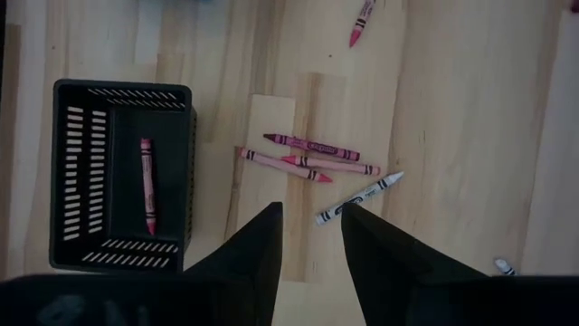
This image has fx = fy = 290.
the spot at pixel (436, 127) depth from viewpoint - 0.273 m.
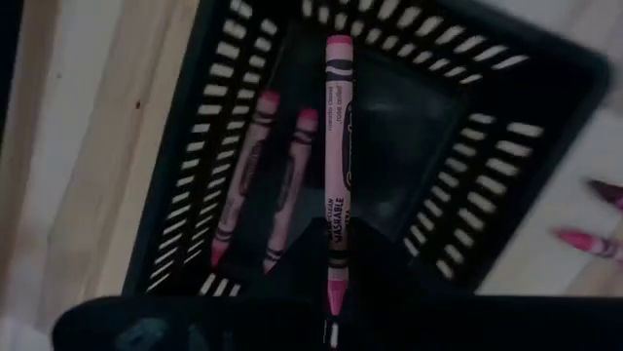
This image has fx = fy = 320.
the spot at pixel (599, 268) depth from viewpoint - 0.152 m.
